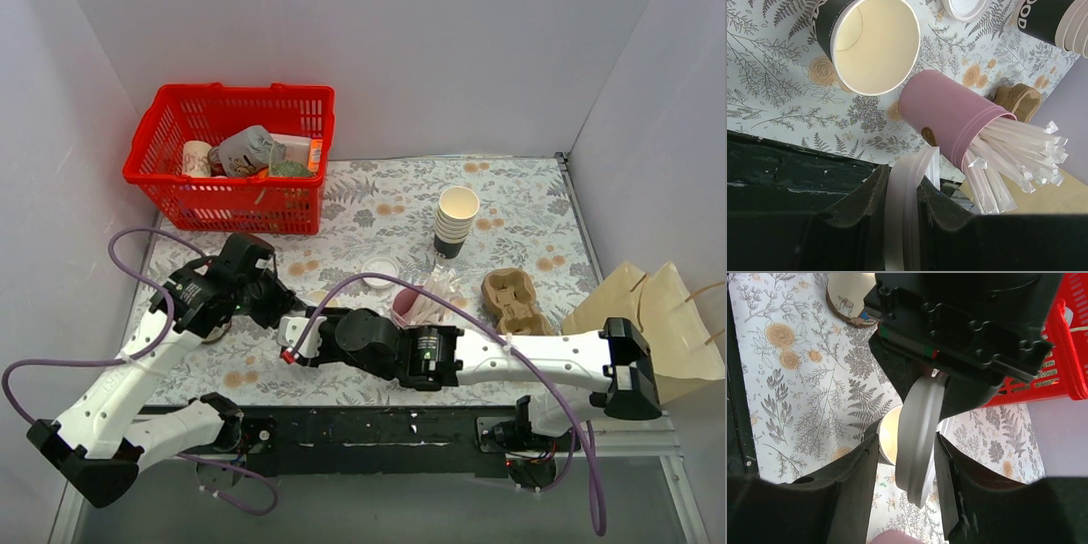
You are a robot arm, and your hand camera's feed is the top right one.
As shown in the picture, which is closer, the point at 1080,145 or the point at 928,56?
the point at 928,56

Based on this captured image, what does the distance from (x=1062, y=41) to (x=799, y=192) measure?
48.8cm

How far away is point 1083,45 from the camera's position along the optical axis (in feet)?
1.209

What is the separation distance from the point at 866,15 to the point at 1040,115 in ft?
2.232

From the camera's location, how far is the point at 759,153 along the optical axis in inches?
12.75

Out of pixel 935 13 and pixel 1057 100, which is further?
pixel 1057 100

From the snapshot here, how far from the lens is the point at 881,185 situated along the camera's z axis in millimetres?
107

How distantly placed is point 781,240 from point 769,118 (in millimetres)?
317

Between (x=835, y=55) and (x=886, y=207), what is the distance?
5.37 inches

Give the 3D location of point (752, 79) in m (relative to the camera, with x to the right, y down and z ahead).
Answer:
(-0.175, -0.063, 0.270)

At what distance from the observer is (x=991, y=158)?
1.132ft

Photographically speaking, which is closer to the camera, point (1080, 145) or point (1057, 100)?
point (1080, 145)

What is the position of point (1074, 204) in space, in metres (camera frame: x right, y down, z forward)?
(0.373, 0.154, 0.543)

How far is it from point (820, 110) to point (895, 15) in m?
0.170

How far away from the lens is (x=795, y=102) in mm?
313

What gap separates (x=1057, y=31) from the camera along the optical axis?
0.393 m

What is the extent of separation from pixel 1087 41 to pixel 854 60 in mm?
340

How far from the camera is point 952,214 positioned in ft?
0.249

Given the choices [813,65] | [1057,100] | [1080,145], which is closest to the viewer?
[813,65]

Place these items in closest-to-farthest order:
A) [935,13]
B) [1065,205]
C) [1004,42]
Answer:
1. [935,13]
2. [1004,42]
3. [1065,205]

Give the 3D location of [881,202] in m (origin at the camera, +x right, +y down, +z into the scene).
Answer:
(-0.010, 0.026, 0.094)

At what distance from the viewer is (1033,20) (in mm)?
424

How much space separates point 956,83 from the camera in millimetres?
381
